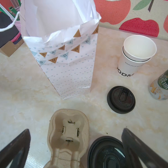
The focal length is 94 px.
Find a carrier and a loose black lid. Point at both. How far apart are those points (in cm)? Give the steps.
Carrier: at (67, 133), depth ≈ 27.7 cm
Loose black lid: at (120, 99), depth ≈ 31.3 cm
Offset in the image plane ≈ 19.5 cm
Depth offset = 31.3 - 27.7 = 3.6 cm
Straight-line distance = sqrt(offset in the image plane^2 + depth offset^2) = sqrt(19.5^2 + 3.6^2) = 19.8 cm
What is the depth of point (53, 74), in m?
0.21
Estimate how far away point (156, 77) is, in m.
0.36
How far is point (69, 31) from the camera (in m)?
0.13
